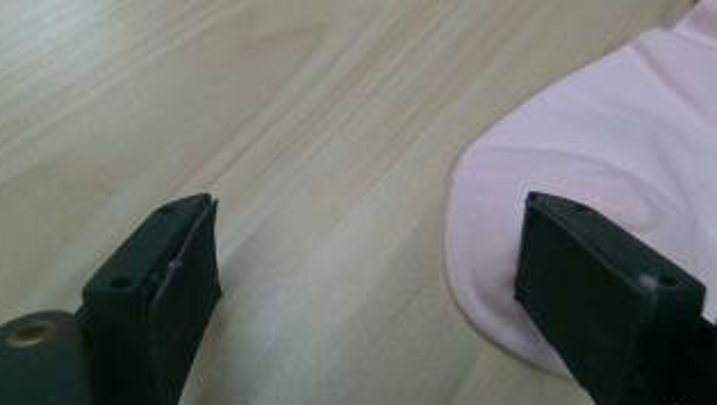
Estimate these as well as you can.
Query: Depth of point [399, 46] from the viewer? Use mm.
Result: 154
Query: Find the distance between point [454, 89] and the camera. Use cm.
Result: 14.8
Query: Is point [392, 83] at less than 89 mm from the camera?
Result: nope
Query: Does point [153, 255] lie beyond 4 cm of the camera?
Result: yep
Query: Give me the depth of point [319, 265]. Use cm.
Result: 11.6
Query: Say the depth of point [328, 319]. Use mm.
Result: 110
